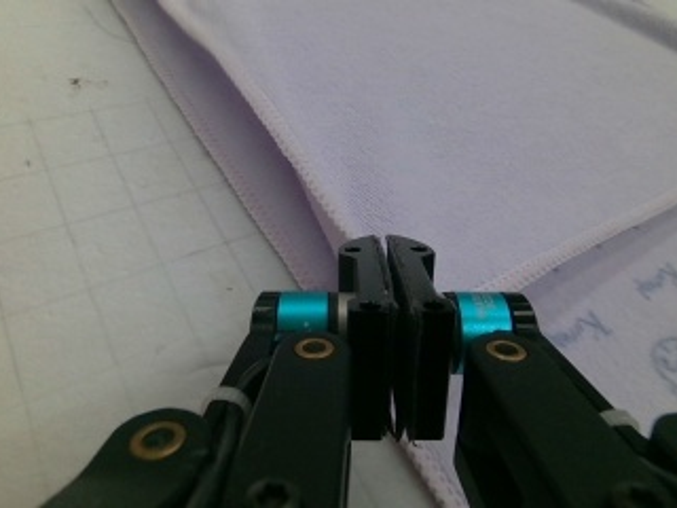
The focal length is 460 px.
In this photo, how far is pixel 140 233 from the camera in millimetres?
137

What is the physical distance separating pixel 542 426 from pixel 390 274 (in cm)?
4.6

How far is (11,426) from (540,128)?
0.229 meters

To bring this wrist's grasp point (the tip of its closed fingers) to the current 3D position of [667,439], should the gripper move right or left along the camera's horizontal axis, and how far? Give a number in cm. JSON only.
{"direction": "right", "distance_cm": 3.1}

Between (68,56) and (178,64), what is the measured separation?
0.134 ft

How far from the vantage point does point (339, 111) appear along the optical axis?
18.9cm

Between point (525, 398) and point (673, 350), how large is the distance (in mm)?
133

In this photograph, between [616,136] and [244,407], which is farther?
[616,136]

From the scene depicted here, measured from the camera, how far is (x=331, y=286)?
0.426 ft

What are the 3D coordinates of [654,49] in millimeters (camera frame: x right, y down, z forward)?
(211, -136, 305)

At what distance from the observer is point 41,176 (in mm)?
141

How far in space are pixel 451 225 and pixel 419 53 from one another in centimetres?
11.0

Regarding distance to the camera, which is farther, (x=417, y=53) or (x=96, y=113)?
(x=417, y=53)

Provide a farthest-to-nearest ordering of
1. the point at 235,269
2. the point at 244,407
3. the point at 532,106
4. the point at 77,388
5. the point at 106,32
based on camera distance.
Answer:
the point at 532,106, the point at 106,32, the point at 235,269, the point at 77,388, the point at 244,407

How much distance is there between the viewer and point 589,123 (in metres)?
0.232

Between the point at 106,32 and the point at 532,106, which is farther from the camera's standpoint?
the point at 532,106

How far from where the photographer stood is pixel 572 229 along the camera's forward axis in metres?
0.181

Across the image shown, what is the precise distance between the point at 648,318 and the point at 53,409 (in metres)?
0.186

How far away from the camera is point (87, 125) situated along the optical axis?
0.158m

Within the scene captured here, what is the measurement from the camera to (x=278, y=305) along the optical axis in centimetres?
8.4

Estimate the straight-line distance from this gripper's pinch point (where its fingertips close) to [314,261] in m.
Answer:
0.029

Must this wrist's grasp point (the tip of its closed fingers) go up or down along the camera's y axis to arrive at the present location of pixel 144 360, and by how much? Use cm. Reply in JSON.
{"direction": "down", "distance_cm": 2.0}

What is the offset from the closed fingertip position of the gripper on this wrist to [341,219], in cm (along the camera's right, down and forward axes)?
(-0.8, -1.8, 2.7)

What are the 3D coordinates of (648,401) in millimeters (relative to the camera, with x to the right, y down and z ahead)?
(96, 45, 141)

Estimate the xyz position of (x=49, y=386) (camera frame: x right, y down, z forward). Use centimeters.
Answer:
(-6.8, 3.1, 10.7)

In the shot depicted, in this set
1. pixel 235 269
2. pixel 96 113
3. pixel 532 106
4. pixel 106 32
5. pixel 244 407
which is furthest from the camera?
pixel 532 106

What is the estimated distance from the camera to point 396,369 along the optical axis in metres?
0.085
